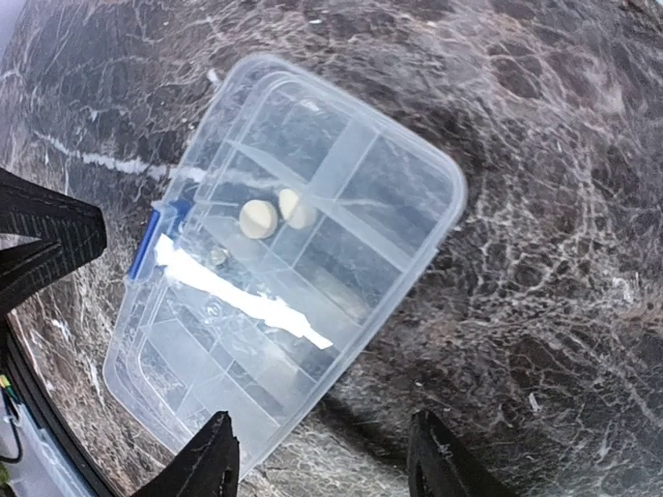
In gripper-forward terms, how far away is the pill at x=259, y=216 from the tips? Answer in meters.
0.047 meters
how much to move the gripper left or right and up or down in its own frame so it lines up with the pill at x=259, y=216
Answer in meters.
left: 0.021 meters, up: 0.047 meters
